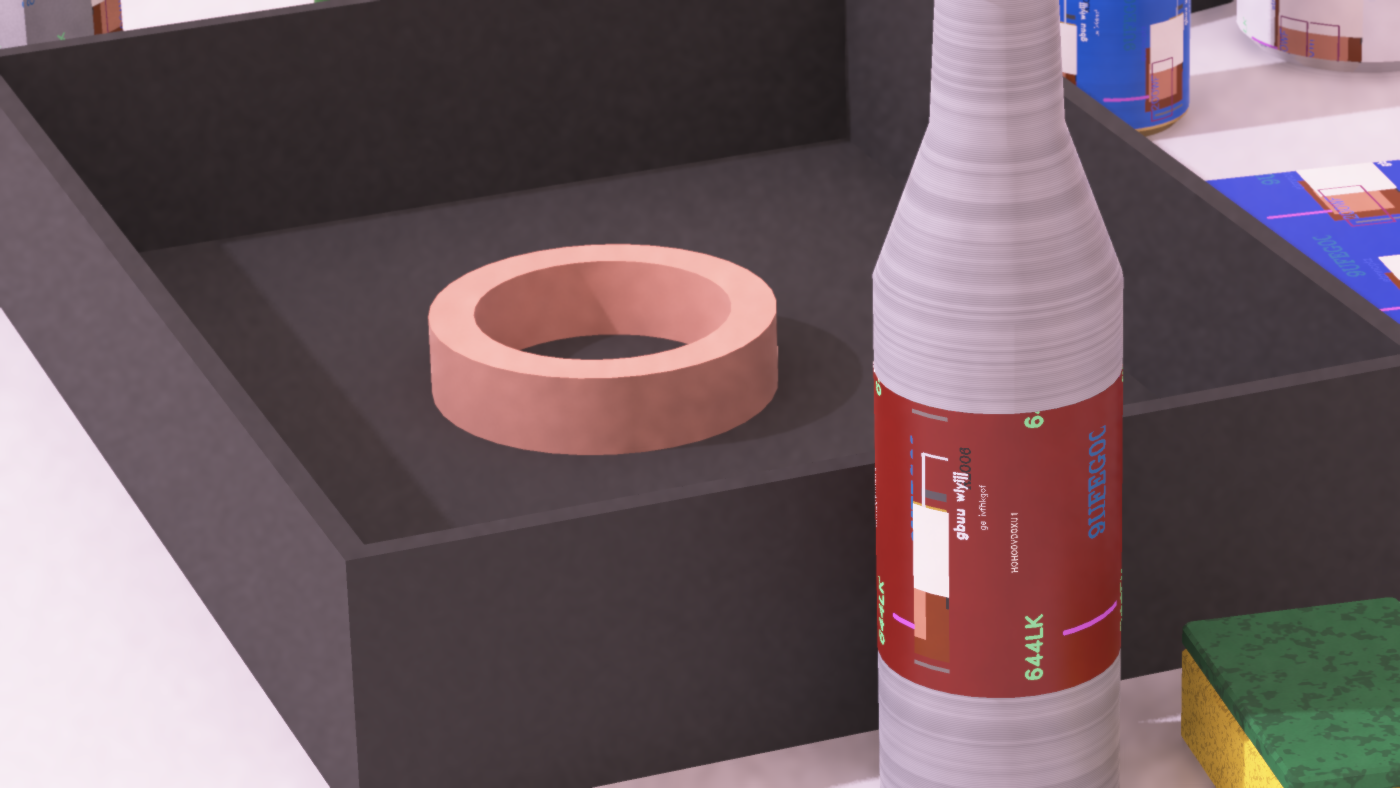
Need the closer of the spot at pixel x=792, y=250 and the spot at pixel x=1286, y=261 to the camera.
=> the spot at pixel x=1286, y=261
Tell me the distance from the viewpoint to the spot at pixel x=1049, y=699. Round it.
=> approx. 1.2 metres
depth of the spot at pixel x=5, y=274
Round it.
=> approx. 1.6 metres
depth of the spot at pixel x=607, y=14
Round it.
=> approx. 1.6 metres
Tell me if the spot at pixel x=713, y=748 is farther away than the spot at pixel x=337, y=157. (Y/N)
=> N
